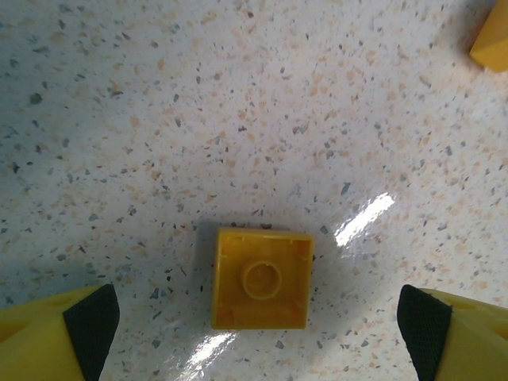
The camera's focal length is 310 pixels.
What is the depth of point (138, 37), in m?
0.103
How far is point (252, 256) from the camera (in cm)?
10.6
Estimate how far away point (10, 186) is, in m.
0.098
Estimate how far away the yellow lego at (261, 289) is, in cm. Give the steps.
Real size ≈ 3.3 cm
Opposite edges: (259, 328), (265, 230)
Apparent size = √((265 - 259)² + (328 - 230)²) = 98 px
Distance = focal length × real size / apparent size = 310 × 3.3 / 98 = 10.4 cm
